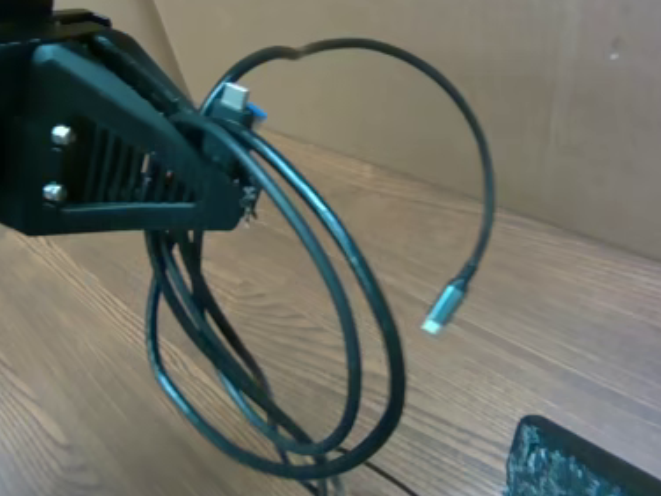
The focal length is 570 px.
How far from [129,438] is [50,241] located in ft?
1.383

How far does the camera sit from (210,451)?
0.586m

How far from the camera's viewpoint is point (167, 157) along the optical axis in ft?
0.576

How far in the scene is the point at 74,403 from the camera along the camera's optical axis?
65.6cm

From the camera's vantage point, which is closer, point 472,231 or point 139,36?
point 472,231

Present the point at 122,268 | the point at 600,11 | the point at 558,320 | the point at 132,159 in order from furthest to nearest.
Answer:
the point at 122,268 > the point at 558,320 > the point at 600,11 > the point at 132,159

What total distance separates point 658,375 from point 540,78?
0.954 ft

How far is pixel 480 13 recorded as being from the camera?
0.573 meters

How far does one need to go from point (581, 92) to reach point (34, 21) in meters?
0.513

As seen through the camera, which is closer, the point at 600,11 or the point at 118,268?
the point at 600,11

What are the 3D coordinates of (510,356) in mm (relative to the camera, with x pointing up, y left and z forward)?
(-106, -173, 601)

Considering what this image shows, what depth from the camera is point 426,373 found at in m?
0.603

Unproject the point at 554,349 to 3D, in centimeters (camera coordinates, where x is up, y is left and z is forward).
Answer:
(-9.7, -21.2, 59.8)

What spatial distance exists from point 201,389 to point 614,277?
1.489ft

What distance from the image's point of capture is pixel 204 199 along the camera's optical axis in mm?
183

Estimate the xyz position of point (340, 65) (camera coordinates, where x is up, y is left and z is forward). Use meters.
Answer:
(0.236, -0.010, 0.746)

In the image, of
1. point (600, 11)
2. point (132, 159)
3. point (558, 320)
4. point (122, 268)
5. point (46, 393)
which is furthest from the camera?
point (122, 268)

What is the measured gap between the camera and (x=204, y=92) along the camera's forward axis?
1.027m

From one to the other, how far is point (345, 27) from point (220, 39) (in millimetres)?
273

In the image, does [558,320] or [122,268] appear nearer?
[558,320]

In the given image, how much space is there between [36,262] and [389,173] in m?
0.565

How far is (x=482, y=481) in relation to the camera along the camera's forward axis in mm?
526

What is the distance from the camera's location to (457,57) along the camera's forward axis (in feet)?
2.047
